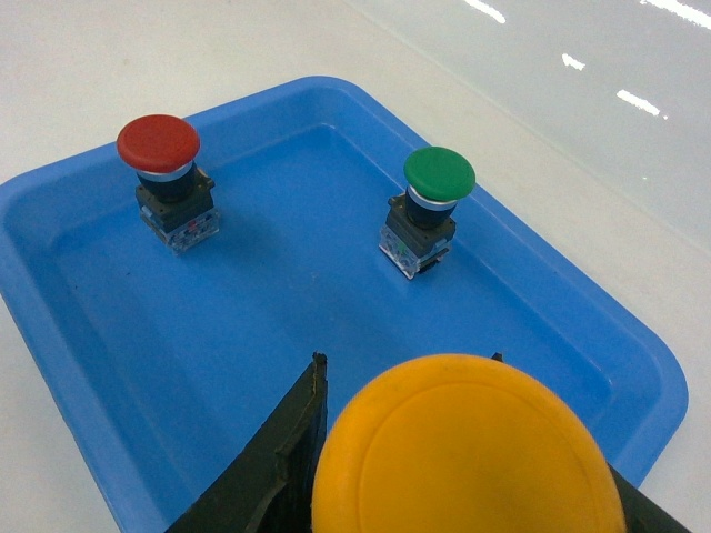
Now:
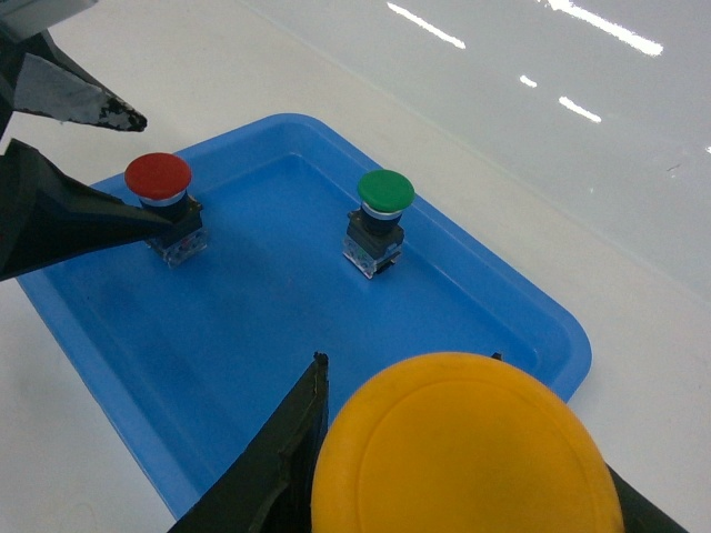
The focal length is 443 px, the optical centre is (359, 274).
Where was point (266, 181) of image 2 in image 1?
[292, 155]
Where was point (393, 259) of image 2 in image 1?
[440, 257]
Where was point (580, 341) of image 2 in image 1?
[672, 375]
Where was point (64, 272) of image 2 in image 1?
[47, 257]
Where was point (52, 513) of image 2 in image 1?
out of view
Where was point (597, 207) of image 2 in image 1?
[682, 203]
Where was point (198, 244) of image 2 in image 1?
[208, 228]
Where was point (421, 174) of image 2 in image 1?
[473, 156]
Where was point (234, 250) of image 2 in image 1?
[251, 236]
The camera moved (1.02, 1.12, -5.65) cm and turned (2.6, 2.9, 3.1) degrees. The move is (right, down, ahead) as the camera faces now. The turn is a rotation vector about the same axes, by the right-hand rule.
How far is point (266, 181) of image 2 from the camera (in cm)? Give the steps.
In image 1: (292, 155)
Lens distortion: small
Without the rotation = (292, 155) rotated by (-2.6, -2.9, -3.1) degrees = (264, 180)
Shift in x = 264 - 266 = -2 px, too small to triangulate
Depth ≈ 38.8 cm
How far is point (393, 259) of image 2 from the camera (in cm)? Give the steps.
In image 1: (440, 257)
Lens distortion: small
Without the rotation = (440, 257) rotated by (-2.6, -2.9, -3.1) degrees = (416, 273)
Shift in x = 416 - 393 = 23 px
Pixels from centre = 416 - 359 = 57 px
Depth = (focal length × move right - pixels from centre × move ahead) / shift = (443 × 1.02 - 57 × (-5.65)) / 23 = (451.86 - (-322.05)) / 23 = 773.91 / 23 = 33.6 cm
